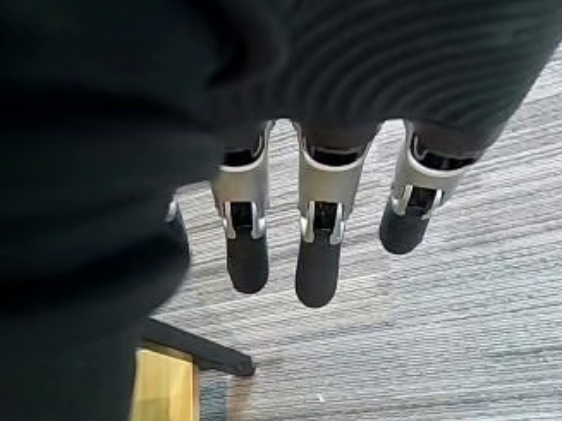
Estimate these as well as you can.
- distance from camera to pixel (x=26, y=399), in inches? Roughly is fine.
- about 2 inches
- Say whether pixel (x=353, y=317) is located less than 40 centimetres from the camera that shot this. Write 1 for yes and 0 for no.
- 0
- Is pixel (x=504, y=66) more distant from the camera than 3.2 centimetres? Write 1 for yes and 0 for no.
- 1
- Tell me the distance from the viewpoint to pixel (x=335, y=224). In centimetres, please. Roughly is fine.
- about 15 centimetres
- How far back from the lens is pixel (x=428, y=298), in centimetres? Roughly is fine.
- about 59 centimetres
